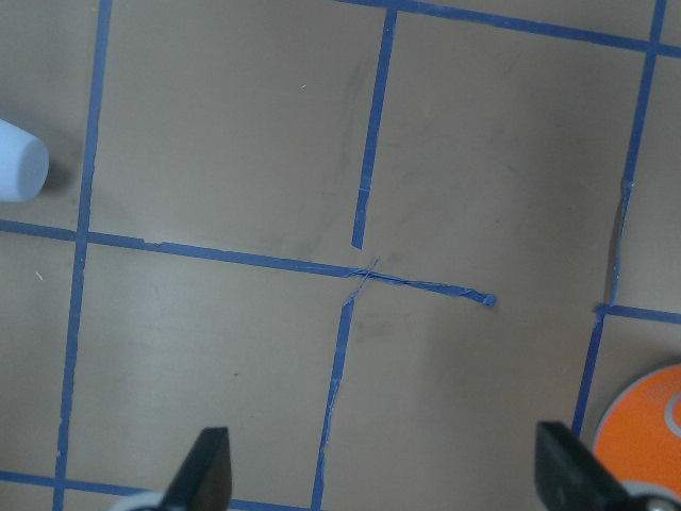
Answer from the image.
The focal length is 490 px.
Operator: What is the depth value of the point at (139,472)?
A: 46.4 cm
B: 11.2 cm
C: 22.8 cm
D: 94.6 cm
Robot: A
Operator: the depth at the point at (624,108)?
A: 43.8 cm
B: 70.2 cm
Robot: A
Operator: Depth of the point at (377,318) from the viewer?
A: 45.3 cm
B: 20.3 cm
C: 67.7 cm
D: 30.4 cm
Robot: A
